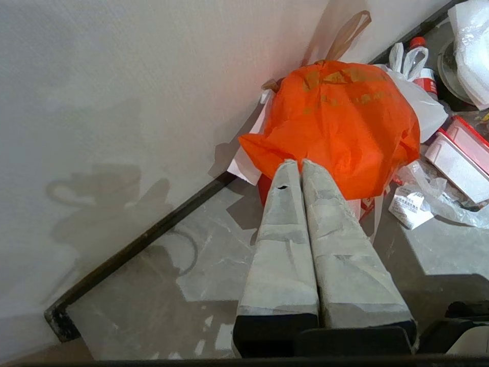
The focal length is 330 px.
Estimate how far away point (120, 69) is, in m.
0.289
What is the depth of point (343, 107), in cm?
42.3
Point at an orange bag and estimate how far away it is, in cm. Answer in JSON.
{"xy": [341, 123], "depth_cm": 41.6}
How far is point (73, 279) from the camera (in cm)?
60.9
